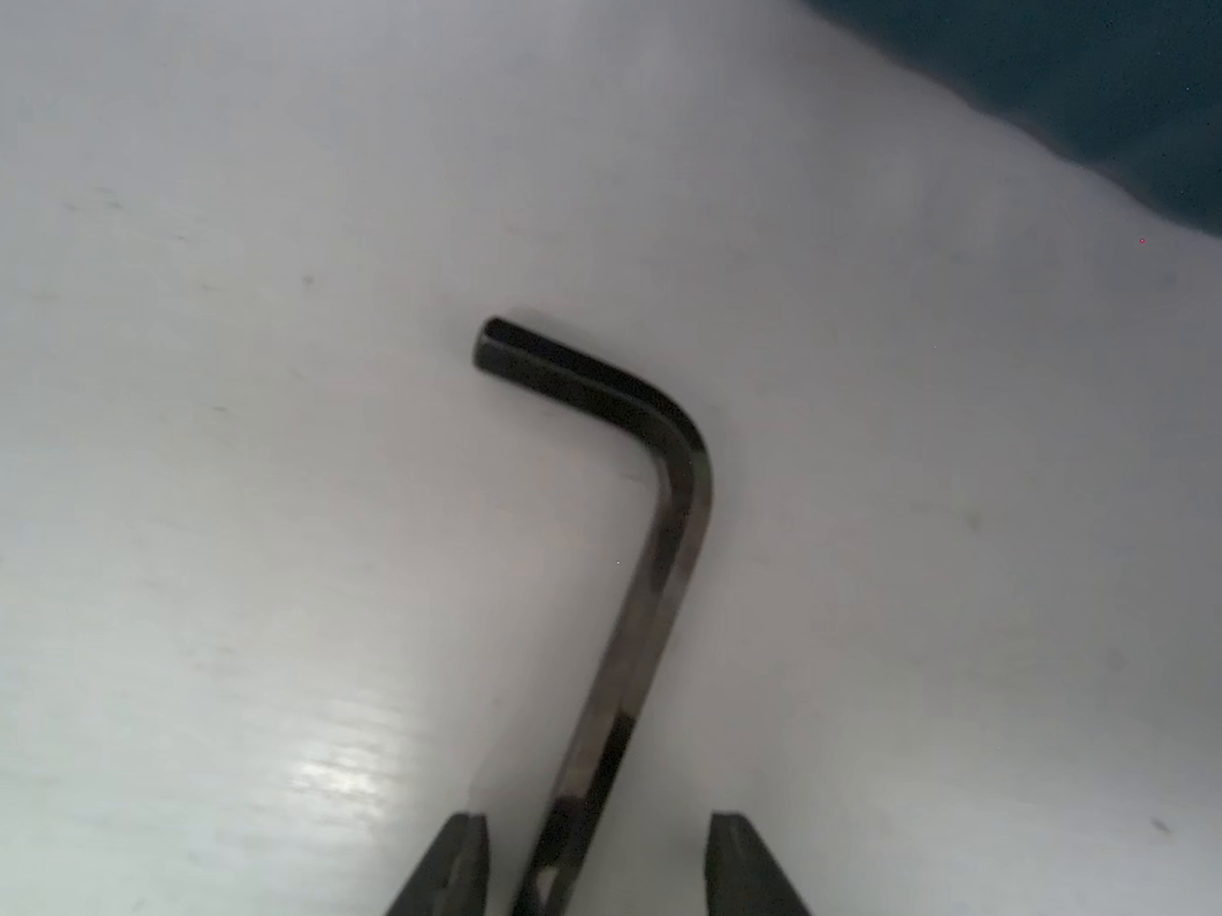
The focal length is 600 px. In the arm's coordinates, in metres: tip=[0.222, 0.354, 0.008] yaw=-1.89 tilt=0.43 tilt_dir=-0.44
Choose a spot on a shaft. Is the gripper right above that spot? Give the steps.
Shaft: pixel (653, 579)
Where the gripper would land: (589, 848)
Error right in the image ≈ 0.010 m
Error up in the image ≈ 0.041 m
Image right, in the arm's axes = (cos(yaw), sin(yaw)) = (cos(-1.89), sin(-1.89)) = (-0.314, -0.949)
Image up, in the arm's axes = (-sin(yaw), cos(yaw)) = (0.949, -0.314)
Move = error right × image right + error up × image up = 0.010 × (-0.314, -0.949) + 0.041 × (0.949, -0.314) = (0.036, -0.022) m
New position = tip + move = (0.222, 0.354) + (0.036, -0.022) = (0.258, 0.332) m
Distance to move = √(0.036² + (-0.022)²) = 0.042 m
Lined up (within 0.02 m)? 0.042 ≥ 0.02, so no
